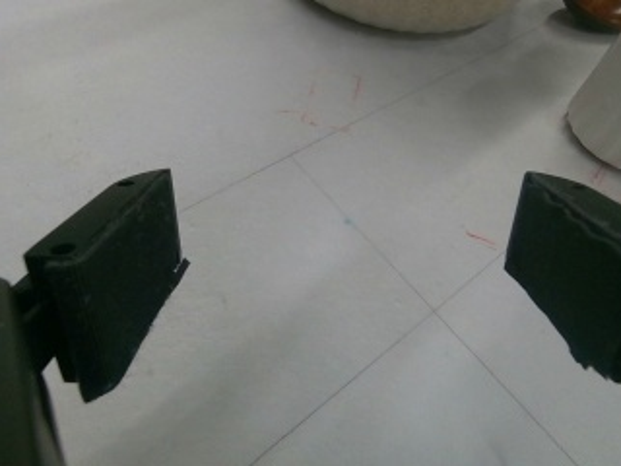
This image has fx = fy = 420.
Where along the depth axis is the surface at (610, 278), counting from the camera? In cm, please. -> Approx. 6.9 centimeters.
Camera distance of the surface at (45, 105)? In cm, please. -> Approx. 19.7 centimeters.
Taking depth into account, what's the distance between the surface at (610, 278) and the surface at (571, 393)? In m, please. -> Approx. 0.101 meters.
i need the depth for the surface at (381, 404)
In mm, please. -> Approx. 140 millimeters.
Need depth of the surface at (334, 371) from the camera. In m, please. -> Approx. 0.144 meters.
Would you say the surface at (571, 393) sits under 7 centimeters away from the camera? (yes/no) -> No.
